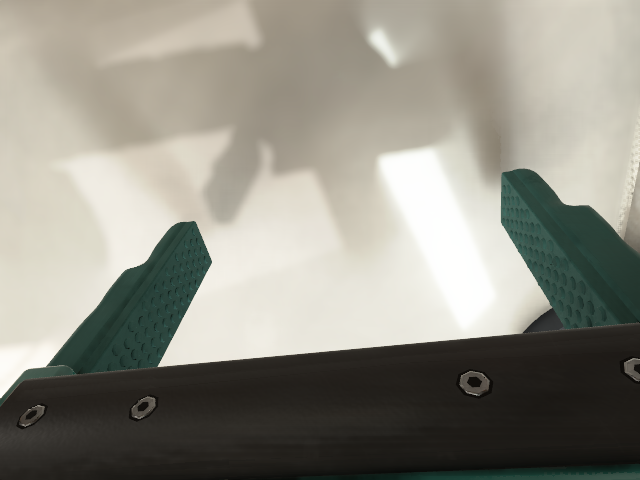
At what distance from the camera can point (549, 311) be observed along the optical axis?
187mm

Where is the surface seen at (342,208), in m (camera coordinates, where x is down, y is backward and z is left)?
(-0.013, -0.168, -0.009)

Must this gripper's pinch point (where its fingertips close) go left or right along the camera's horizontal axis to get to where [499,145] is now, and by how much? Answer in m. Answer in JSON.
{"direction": "right", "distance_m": 0.057}

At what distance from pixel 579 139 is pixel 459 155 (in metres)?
0.041

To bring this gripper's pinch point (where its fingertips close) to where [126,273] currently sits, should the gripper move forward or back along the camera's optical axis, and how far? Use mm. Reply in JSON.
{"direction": "back", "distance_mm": 22}

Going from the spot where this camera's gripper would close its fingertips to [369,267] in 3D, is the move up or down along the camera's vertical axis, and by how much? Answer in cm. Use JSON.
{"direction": "down", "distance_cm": 1.9}

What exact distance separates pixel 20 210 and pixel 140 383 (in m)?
0.154

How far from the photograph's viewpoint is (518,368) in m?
0.057

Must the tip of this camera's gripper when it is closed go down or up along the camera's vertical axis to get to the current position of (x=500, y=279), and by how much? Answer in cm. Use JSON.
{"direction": "down", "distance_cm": 2.4}

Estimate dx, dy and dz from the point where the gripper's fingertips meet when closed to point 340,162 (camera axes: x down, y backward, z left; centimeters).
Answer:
(-2.3, -0.5, 0.1)

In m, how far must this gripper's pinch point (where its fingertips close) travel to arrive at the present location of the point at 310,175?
0.024

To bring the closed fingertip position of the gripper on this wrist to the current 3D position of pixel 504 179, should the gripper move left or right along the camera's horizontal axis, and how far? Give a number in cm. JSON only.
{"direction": "right", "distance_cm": 5.2}

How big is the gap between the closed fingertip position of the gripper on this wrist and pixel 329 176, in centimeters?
2.0

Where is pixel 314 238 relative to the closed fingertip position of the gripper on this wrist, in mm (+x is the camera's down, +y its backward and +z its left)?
(6, -24, 11)

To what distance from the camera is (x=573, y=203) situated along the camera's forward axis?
0.159 metres

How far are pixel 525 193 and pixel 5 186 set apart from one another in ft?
0.662

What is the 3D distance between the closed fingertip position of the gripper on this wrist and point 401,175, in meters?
0.030

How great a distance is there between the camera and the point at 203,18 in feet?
0.441

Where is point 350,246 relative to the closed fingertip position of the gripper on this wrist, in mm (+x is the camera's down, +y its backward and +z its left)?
(10, -25, -5)

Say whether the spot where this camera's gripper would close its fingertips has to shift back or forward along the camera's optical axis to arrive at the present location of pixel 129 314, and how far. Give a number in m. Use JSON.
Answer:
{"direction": "back", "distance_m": 0.040}
